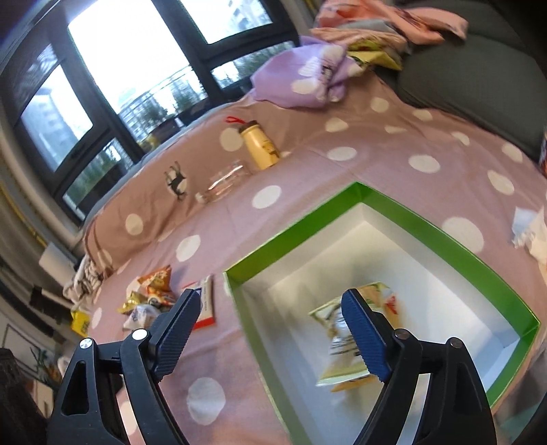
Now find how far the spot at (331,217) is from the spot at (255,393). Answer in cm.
Roughly 22.7 centimeters.
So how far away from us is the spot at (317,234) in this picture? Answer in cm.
Roughly 25.7 centimeters.
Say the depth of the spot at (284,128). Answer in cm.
Roughly 52.8 centimeters.
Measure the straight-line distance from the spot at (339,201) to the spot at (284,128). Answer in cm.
Roughly 38.2 centimeters.
